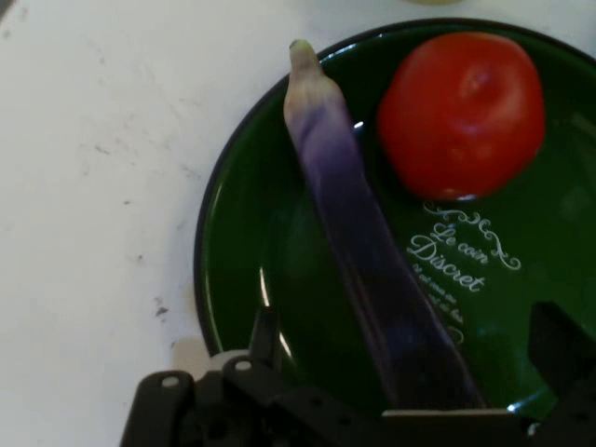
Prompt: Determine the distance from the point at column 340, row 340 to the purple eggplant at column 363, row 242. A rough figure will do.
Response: I'd say 0.05m.

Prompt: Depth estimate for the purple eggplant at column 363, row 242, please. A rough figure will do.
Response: It's roughly 0.24m from the lens.

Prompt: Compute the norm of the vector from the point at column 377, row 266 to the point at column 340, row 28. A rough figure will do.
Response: 0.14m

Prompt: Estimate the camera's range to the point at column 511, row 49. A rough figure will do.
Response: The depth is 0.23m.

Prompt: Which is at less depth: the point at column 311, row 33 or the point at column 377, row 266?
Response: The closer one is the point at column 377, row 266.

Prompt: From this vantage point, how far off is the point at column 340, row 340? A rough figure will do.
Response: It's roughly 0.27m from the lens.

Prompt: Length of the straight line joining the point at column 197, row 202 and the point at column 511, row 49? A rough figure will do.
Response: approx 0.16m

